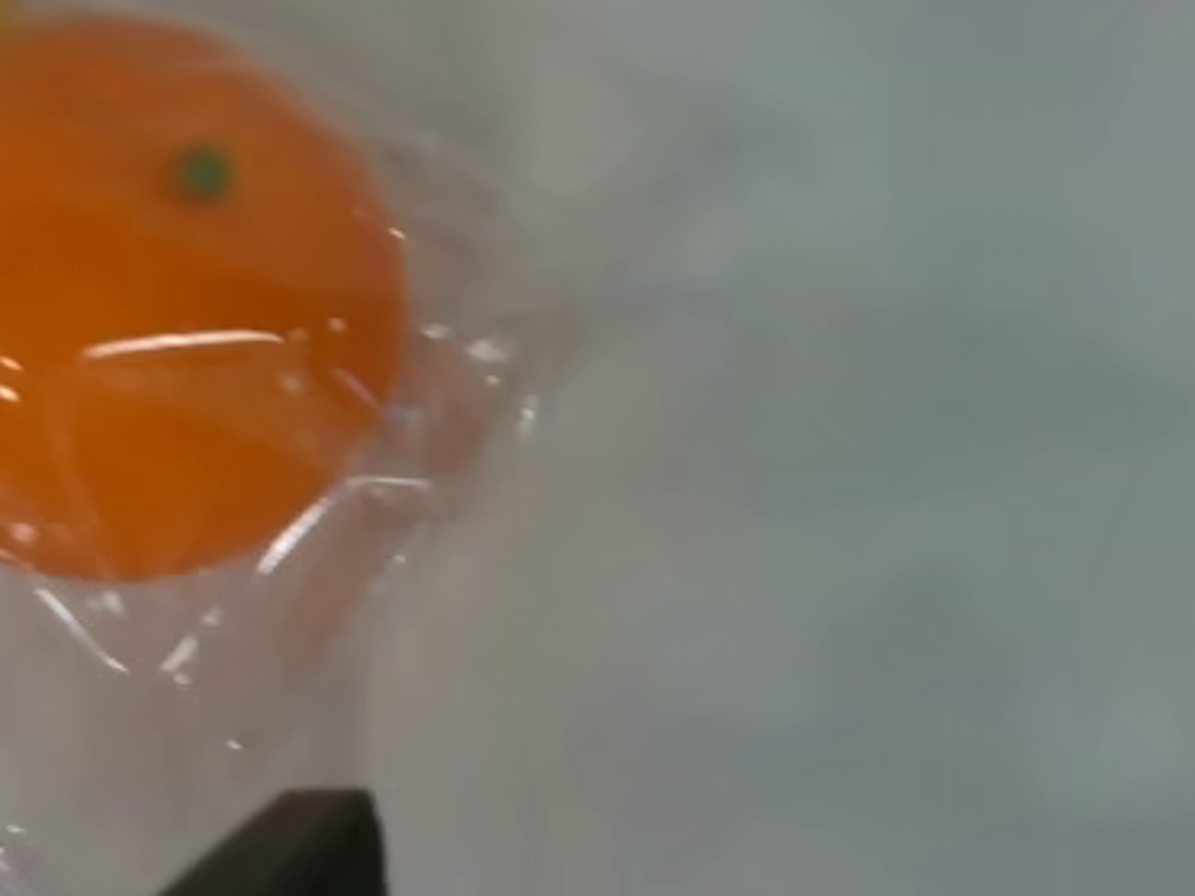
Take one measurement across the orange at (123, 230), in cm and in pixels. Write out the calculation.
Real size ≈ 7.6 cm
Edge pixels: (123, 17), (123, 579)
Size in the image = 579 − 17 = 562 px
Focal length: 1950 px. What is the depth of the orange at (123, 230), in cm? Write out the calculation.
Distance from the camera = focal length × real size ÷ size in the image = 1950 × 7.6 ÷ 562 = 26.4 cm
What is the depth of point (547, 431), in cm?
30.2
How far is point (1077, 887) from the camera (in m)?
0.275
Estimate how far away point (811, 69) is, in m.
0.314
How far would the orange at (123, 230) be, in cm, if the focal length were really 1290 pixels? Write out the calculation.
Distance from the camera = focal length × real size ÷ size in the image = 1290 × 7.6 ÷ 562 = 17.4 cm
